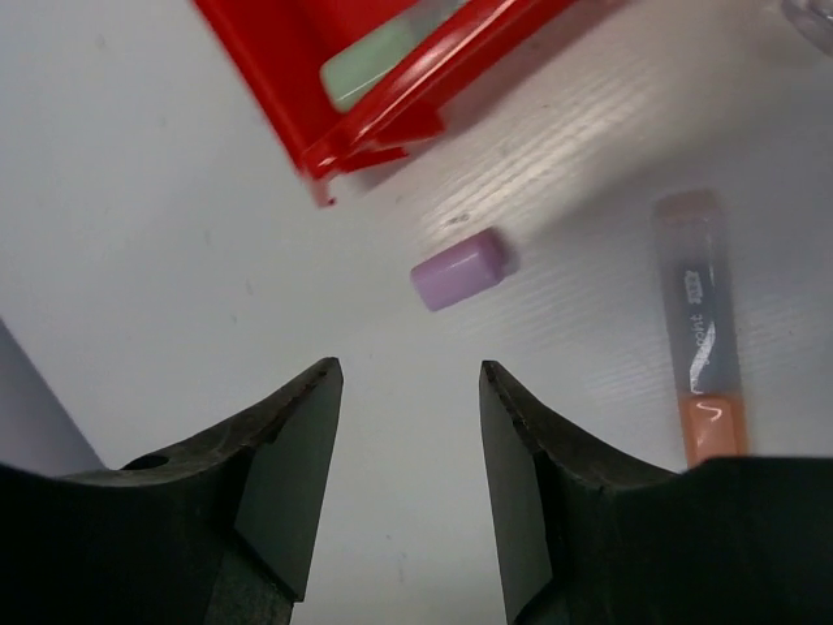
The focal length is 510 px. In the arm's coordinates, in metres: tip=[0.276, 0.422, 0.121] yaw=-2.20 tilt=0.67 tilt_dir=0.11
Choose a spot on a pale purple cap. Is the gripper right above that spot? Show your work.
Pale purple cap: at (470, 267)
Spot straight below the gripper: (522, 275)
Offset right in the image: about -0.018 m
Offset up in the image: about 0.006 m
Image right, in the arm's axes = (cos(yaw), sin(yaw)) = (cos(-2.20), sin(-2.20)) = (-0.589, -0.808)
Image up, in the arm's axes = (-sin(yaw), cos(yaw)) = (0.808, -0.589)
Move = offset right * image right + offset up * image up = -0.018 * (-0.589, -0.808) + 0.006 * (0.808, -0.589) = (0.015, 0.011) m
Target = tip + move = (0.276, 0.422) + (0.015, 0.011) = (0.291, 0.433) m
Distance to move = sqrt(0.015^2 + 0.011^2) = 0.019 m
Lined up (within 0.02 m)? 0.019 < 0.02, so yes
